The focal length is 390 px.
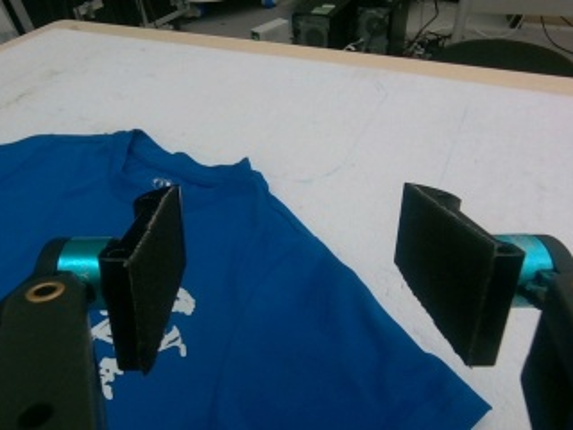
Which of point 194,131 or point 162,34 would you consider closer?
point 194,131

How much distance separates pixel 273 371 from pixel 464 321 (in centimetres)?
12.8

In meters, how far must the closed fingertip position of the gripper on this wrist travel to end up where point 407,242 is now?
0.034

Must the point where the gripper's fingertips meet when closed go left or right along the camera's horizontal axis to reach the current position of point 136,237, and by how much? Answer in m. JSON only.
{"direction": "left", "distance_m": 0.029}

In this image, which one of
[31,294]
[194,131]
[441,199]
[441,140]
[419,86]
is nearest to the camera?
[31,294]

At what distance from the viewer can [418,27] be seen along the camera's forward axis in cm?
189.8

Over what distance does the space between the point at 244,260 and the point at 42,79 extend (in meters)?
0.431

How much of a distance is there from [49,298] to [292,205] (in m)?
0.224

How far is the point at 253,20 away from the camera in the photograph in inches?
96.18

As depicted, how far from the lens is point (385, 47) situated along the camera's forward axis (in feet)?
5.383

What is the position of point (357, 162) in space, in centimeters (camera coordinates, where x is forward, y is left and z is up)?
(31.1, -5.5, 4.1)

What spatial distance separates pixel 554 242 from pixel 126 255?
0.084 meters

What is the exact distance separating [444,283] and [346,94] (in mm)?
330

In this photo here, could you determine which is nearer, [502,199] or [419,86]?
[502,199]

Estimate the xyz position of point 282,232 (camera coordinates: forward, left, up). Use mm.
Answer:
(255, 3, -11)

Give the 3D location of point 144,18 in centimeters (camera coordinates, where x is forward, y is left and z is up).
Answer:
(225.7, 85.4, 117.8)

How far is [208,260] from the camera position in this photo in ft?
0.802

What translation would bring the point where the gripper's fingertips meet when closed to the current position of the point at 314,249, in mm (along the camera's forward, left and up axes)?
(129, -18, -15)

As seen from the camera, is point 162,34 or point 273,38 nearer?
point 162,34

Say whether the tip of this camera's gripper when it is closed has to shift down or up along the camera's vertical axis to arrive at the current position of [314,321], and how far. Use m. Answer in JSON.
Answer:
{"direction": "down", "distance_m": 0.050}

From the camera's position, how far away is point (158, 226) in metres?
0.085

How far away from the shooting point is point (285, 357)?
0.195 metres

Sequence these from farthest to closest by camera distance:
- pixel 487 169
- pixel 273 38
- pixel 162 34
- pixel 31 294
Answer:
pixel 273 38 > pixel 162 34 > pixel 487 169 > pixel 31 294

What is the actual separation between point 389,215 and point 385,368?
0.110 meters

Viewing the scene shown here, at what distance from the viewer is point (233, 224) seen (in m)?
0.263

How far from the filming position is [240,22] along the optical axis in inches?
96.39

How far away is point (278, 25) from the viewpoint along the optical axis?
1819 millimetres
